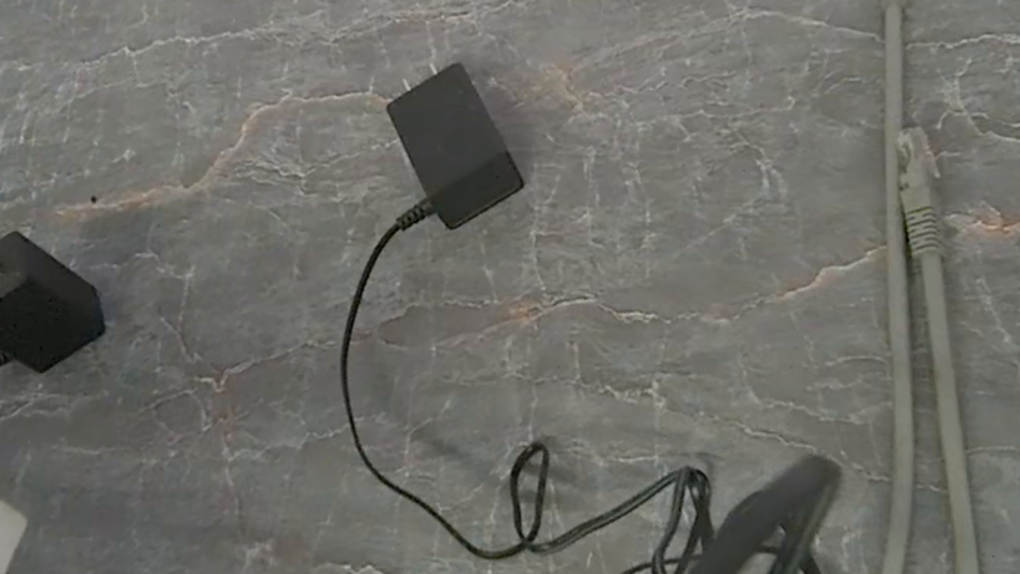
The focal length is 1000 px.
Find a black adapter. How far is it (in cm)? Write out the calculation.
Location: (439, 115)
Opposite edges: (420, 84), (486, 210)
Size in the image = sqrt((486 - 420)**2 + (210 - 84)**2) = 142 px
True size ~ 5.4 cm
Distance = focal length * true size / size in the image = 1000 * 5.4 / 142 = 38.0 cm
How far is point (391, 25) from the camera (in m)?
0.45
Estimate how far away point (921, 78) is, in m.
0.36
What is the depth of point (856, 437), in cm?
31.2
